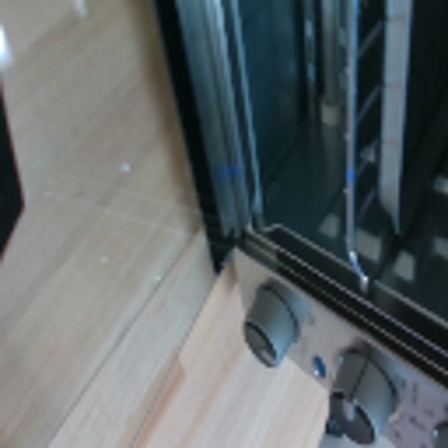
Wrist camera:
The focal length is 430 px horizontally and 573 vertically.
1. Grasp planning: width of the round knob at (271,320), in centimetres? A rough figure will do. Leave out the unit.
3
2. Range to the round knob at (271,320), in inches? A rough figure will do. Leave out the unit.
11
